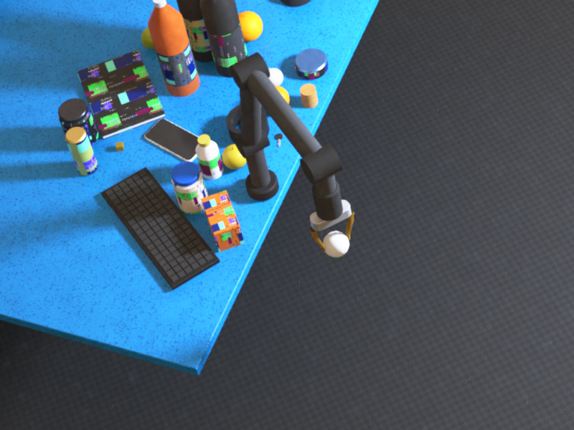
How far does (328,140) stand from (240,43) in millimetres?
892

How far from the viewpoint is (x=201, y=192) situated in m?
3.516

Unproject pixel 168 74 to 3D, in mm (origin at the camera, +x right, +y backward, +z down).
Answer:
(-299, -3738, -357)

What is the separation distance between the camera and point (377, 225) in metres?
4.355

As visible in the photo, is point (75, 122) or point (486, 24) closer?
point (75, 122)

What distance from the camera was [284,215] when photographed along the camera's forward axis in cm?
442.5

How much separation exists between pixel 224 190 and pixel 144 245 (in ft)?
0.759

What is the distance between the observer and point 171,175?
348.4cm

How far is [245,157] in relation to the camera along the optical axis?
11.227 feet

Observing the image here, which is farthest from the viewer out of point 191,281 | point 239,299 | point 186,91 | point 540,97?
point 540,97

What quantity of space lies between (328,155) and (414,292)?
1296 mm

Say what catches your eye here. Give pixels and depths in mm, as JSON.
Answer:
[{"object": "box", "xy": [222, 221], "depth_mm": 3451}, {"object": "bottle", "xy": [173, 49], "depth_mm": 3663}]

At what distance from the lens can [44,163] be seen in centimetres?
372.8

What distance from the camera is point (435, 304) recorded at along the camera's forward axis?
416.2 centimetres

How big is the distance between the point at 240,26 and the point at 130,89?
340 mm

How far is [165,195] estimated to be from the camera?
3.595 metres

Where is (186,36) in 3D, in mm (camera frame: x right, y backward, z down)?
(-251, -3675, -444)

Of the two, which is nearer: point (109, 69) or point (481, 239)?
point (109, 69)
